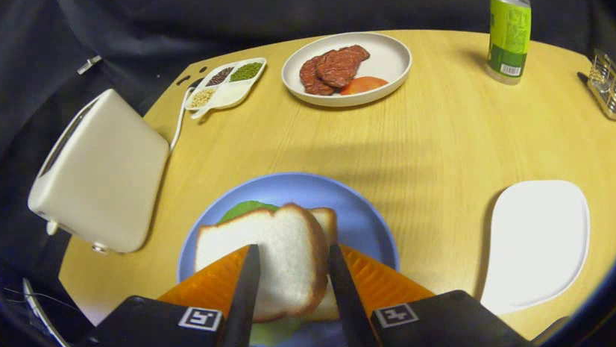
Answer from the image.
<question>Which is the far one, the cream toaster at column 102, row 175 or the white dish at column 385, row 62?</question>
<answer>The white dish.</answer>
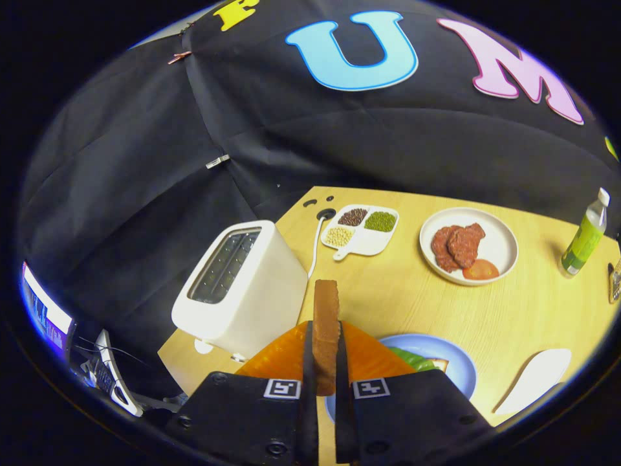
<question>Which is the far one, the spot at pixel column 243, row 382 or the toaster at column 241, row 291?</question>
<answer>The toaster at column 241, row 291.</answer>
